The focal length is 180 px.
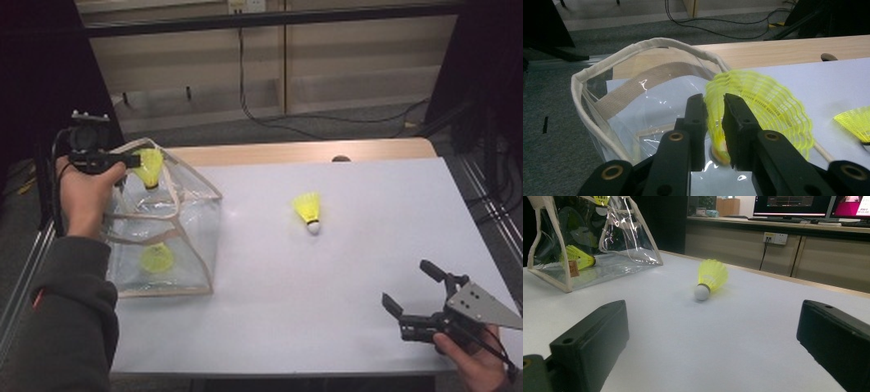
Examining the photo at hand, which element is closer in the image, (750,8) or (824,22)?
(824,22)

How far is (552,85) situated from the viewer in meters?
1.10

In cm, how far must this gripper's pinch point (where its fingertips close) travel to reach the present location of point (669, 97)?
22.8

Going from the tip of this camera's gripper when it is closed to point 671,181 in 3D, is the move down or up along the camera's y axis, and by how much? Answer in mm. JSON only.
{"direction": "down", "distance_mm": 17}

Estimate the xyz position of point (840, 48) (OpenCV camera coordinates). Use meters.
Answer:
(0.414, -0.146, 0.509)

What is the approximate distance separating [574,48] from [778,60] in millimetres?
1352

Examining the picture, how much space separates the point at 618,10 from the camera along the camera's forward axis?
1486 millimetres

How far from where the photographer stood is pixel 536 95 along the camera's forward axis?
1.06m

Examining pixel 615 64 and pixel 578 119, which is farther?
pixel 578 119

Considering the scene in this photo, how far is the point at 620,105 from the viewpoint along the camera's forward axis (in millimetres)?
207

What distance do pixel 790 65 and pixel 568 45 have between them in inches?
54.18

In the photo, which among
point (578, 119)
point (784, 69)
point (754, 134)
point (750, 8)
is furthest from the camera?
point (750, 8)

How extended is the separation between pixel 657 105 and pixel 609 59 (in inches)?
5.76

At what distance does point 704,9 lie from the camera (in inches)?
64.78

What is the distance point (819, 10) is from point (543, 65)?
1978mm

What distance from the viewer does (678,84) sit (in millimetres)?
345

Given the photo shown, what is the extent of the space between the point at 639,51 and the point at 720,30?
145.0cm

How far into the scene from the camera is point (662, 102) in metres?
0.33

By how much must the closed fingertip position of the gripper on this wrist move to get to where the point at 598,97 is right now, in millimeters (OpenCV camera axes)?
(-114, -8, 74)

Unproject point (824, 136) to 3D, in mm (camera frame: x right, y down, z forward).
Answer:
(241, 73, 333)

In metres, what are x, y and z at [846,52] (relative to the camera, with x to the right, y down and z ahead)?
(0.426, -0.130, 0.501)

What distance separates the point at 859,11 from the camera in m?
1.17

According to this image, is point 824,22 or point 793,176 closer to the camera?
point 793,176

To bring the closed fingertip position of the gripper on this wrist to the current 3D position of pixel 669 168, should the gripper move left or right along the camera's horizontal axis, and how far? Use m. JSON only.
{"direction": "left", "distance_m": 0.018}

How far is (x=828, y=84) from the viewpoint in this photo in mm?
401

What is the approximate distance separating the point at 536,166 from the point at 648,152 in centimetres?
96.0

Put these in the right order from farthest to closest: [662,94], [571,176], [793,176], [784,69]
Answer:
1. [571,176]
2. [784,69]
3. [662,94]
4. [793,176]
